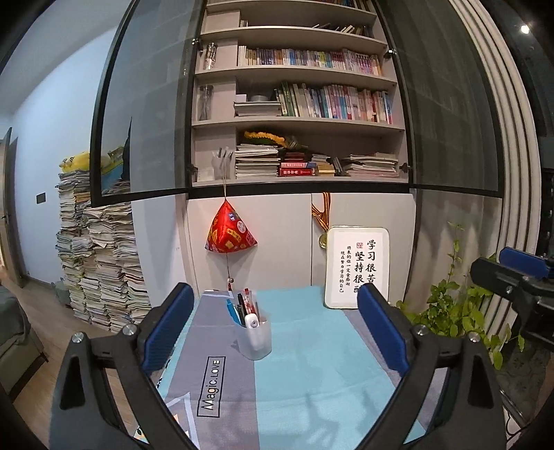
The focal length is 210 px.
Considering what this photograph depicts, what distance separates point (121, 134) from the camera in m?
0.394

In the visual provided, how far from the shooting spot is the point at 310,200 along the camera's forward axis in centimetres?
85.5

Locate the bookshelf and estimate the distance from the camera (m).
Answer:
[298,121], 0.842 m

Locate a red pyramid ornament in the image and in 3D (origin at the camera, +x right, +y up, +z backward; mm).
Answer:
(230,230), at (-166, -16, -733)

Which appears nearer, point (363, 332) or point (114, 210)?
point (363, 332)

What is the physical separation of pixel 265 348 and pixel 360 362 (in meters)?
0.203

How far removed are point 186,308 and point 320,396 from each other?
336mm

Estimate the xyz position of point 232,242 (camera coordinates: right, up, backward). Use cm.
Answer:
(-16.0, -5.8, -73.5)

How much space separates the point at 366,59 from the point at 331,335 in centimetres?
134.7

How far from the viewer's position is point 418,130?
30.89 inches

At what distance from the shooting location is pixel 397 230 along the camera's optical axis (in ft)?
2.978

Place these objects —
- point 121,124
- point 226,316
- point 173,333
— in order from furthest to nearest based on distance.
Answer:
1. point 226,316
2. point 121,124
3. point 173,333

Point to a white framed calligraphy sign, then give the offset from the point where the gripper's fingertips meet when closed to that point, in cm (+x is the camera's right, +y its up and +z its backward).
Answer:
[357,267], offset (22.8, -8.4, -44.8)

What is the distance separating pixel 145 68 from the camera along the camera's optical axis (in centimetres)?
42.0

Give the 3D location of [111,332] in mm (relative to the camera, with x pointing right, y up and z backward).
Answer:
(-1123, -720, -962)

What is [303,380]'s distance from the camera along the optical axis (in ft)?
1.056

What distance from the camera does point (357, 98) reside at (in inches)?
36.11

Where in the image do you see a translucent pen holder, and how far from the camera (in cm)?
(252, 338), 36.9 cm

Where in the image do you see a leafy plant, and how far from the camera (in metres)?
(450,308), 0.536 metres

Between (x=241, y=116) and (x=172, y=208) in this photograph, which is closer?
(x=172, y=208)

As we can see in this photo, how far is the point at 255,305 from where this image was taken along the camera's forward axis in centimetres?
42.9

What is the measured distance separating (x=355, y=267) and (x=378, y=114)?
0.871 metres
